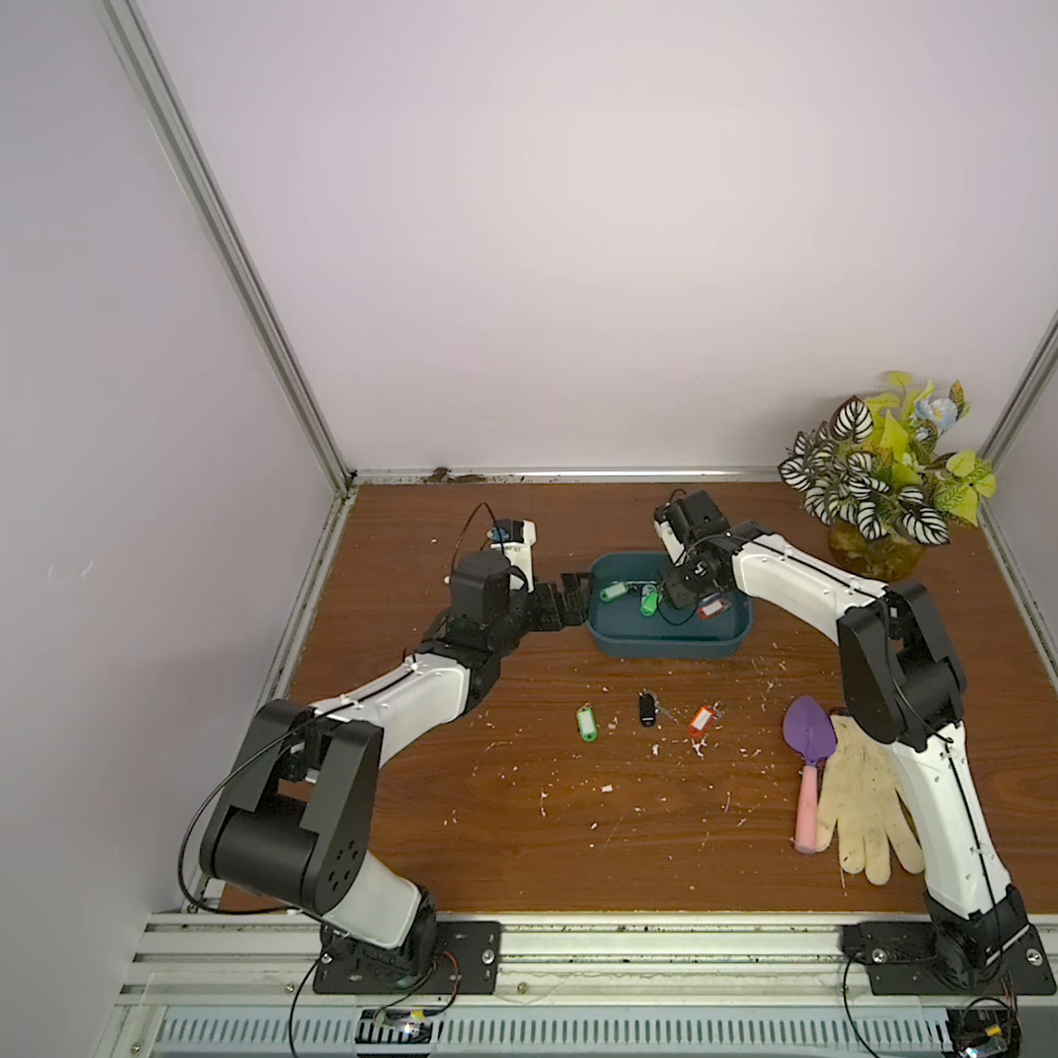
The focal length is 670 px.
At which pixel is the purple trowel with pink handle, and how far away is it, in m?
(811, 728), 0.906 m
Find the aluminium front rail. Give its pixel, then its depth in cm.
(549, 961), 76.9 cm
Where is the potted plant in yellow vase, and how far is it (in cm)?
(877, 473), 90.5 cm
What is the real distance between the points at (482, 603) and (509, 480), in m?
0.60
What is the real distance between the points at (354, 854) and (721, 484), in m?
0.92
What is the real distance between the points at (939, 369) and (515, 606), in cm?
79.2
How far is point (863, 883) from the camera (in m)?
0.80
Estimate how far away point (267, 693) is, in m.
1.03
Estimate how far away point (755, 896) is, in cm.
80.0
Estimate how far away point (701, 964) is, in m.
0.76
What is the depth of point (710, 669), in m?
0.99
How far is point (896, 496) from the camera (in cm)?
88.6
